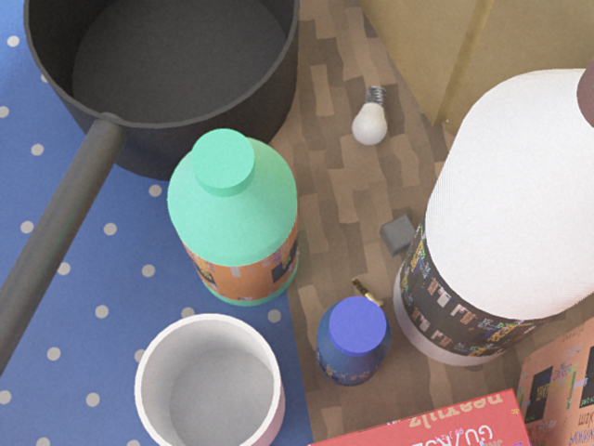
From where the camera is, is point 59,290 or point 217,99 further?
point 217,99

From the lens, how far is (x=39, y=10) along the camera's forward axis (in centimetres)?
52.4

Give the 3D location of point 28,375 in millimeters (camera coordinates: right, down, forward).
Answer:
(-174, 99, 533)

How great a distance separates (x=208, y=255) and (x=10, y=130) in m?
0.235

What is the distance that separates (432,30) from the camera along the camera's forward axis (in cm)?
50.0

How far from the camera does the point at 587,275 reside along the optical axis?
0.307 metres

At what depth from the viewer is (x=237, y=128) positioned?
1.688 feet

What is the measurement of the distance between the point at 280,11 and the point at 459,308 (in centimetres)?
27.8

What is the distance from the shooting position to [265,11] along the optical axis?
0.607 m

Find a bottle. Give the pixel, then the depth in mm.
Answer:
[237, 216], 412 mm

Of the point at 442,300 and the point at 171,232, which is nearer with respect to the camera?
the point at 442,300

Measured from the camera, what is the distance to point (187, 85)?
0.589 metres

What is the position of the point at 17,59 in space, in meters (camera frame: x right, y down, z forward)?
(-0.205, -0.120, 0.603)

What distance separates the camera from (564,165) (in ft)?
0.907

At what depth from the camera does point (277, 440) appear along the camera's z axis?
51.9 cm

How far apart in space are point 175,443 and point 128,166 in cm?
19.5

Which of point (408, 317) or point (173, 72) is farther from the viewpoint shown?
point (173, 72)

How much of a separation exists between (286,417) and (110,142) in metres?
0.203
